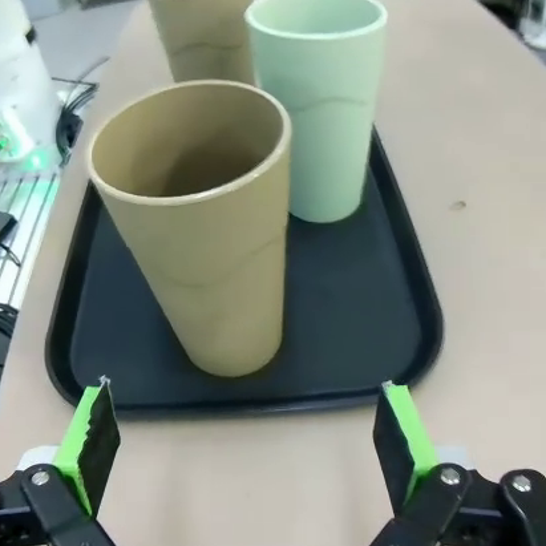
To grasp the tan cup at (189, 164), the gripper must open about 0.073 metres.
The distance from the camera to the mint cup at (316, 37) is 0.240 metres.
